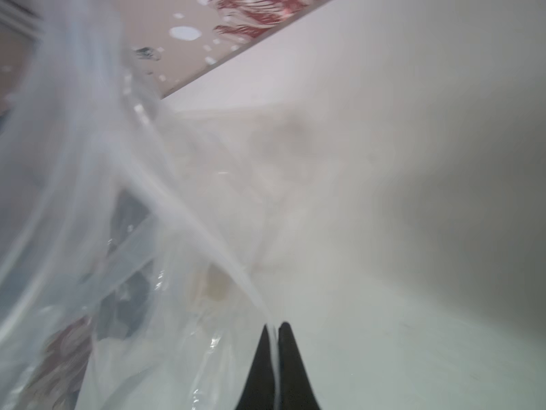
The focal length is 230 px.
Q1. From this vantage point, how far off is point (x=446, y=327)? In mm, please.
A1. 124

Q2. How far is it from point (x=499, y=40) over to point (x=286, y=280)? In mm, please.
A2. 205

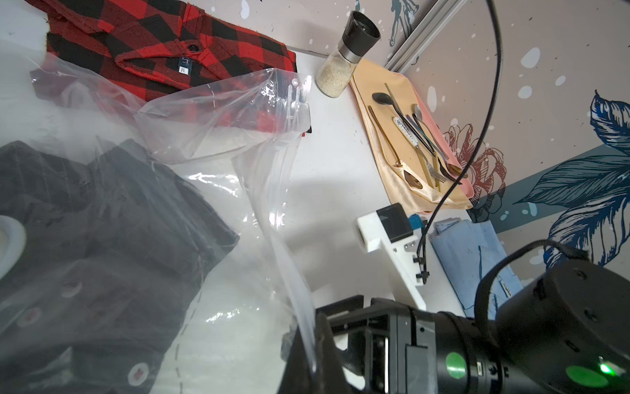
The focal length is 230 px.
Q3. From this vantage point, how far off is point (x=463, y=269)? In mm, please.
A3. 423

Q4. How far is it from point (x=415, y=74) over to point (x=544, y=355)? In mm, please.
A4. 709

